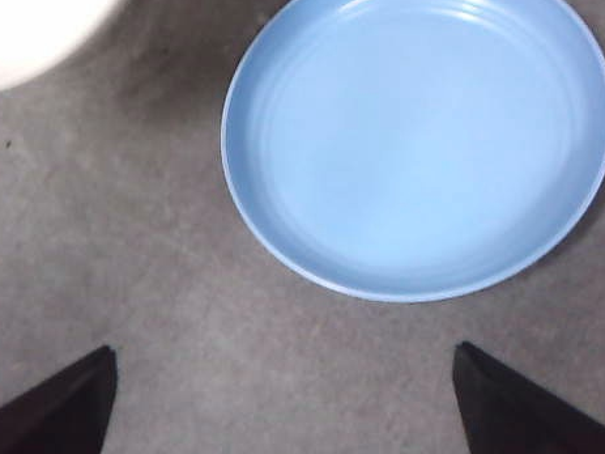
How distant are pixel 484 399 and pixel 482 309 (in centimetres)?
19.5

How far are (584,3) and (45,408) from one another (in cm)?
34.7

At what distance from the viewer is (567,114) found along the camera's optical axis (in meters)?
0.306

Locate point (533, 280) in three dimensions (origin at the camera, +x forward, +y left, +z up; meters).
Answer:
(0.292, -0.113, -0.026)

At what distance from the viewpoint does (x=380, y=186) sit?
32.0cm

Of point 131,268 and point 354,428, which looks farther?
point 131,268

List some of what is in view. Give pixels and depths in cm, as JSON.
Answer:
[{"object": "blue plate", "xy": [421, 126], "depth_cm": 32.6}]

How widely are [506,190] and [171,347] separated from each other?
19.5 centimetres

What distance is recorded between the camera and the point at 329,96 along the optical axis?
0.342 meters

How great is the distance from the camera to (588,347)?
0.911ft

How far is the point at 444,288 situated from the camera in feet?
0.937

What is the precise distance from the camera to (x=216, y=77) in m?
0.369

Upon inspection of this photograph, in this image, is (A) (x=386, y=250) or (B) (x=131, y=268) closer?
(A) (x=386, y=250)

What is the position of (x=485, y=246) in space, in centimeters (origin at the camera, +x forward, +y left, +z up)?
(29.5, -9.0, -1.0)

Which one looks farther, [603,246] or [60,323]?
[60,323]

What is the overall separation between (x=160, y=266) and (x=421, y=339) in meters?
0.151

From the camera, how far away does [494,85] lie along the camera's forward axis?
32.3cm

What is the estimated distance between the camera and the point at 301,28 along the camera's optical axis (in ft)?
1.147
